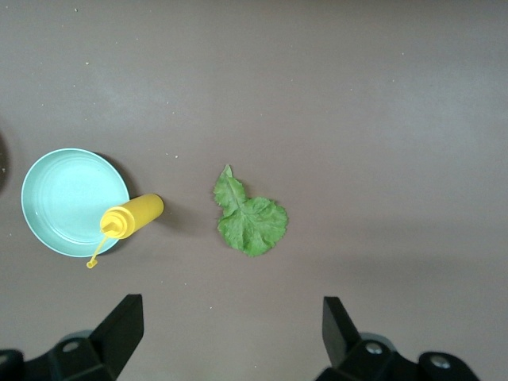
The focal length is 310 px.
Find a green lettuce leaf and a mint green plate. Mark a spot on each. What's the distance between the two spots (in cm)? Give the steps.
Green lettuce leaf: at (252, 224), depth ~ 55.5 cm
Mint green plate: at (71, 186), depth ~ 56.3 cm
Offset in the image plane ~ 34.2 cm
Depth offset = 56.3 - 55.5 = 0.8 cm
Distance = sqrt(offset in the image plane**2 + depth offset**2) = sqrt(34.2**2 + 0.8**2) = 34.2 cm
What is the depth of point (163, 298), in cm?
59.3
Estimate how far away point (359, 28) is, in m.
0.509
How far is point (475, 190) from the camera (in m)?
0.541
